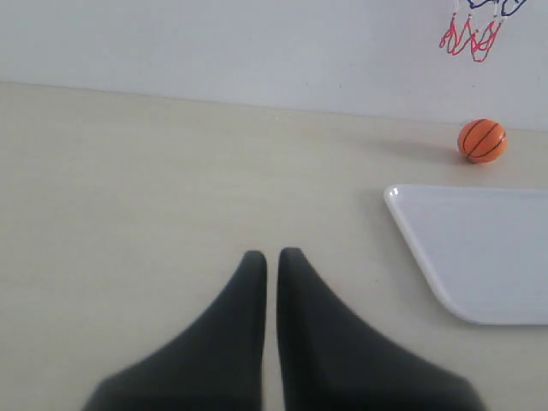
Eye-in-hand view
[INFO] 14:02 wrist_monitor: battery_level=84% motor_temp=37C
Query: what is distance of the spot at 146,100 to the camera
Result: 26.7 inches, roughly.
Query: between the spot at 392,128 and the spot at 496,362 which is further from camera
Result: Probably the spot at 392,128.
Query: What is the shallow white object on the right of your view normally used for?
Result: Holding or carrying things
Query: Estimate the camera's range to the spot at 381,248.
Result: Looks like 16.6 inches.
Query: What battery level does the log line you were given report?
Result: The log line reports a battery level of 84%.
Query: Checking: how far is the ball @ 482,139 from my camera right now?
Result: It's roughly 22.7 inches from the lens.
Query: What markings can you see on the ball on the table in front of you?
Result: It has dark curved lines like those on a basketball.
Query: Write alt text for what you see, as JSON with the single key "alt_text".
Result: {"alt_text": "A dark gripper above a pale tabletop, with a white tray and a small orange ball on the right."}
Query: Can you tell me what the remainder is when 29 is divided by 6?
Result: 5
